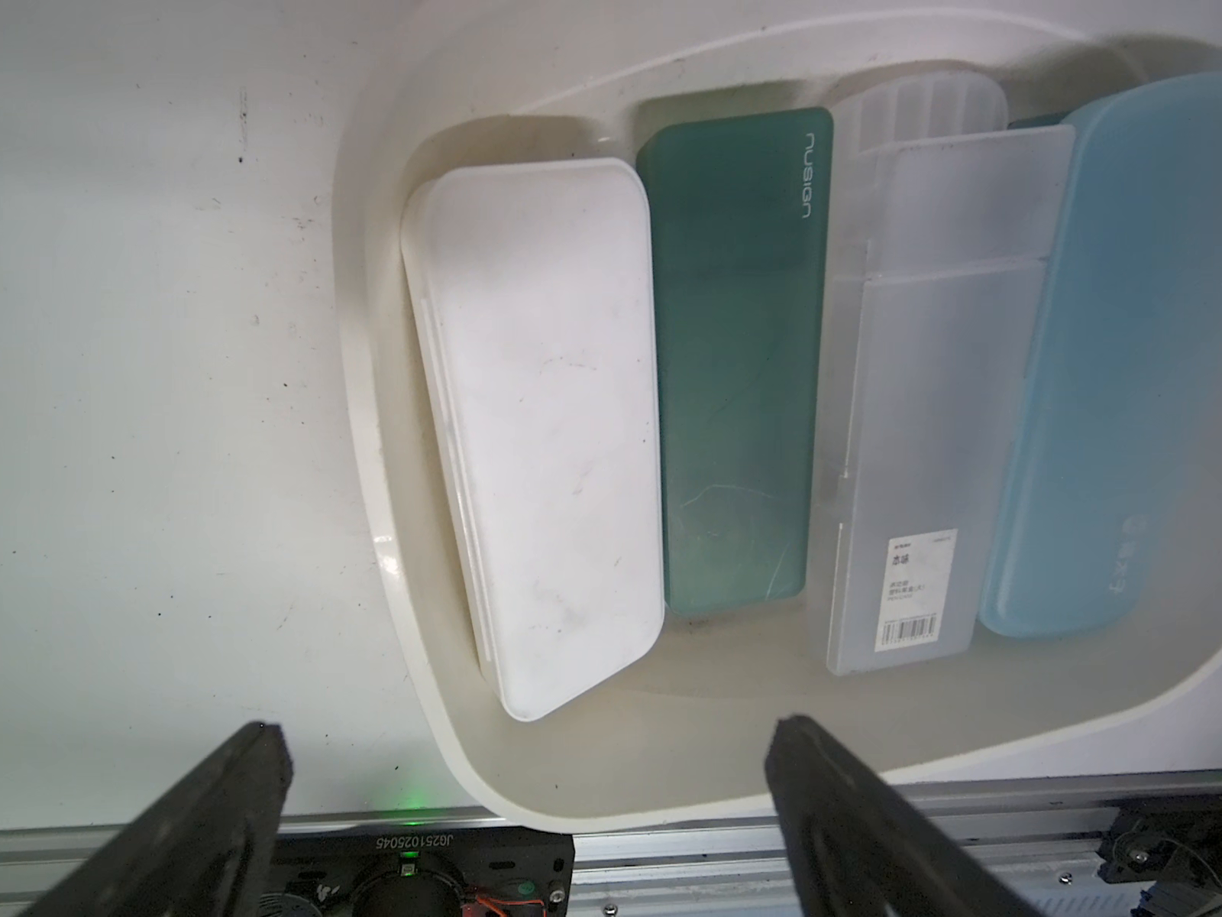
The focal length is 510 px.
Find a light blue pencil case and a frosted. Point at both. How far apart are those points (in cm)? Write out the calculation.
Light blue pencil case: at (1142, 357), depth ≈ 20.9 cm
Frosted: at (935, 445), depth ≈ 21.5 cm
Offset in the image plane ≈ 8.6 cm
Depth offset = 21.5 - 20.9 = 0.6 cm
Straight-line distance = sqrt(offset in the image plane^2 + depth offset^2) = sqrt(8.6^2 + 0.6^2) = 8.6 cm
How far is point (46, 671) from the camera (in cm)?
25.1
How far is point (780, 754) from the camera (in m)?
0.094
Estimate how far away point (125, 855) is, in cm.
6.4
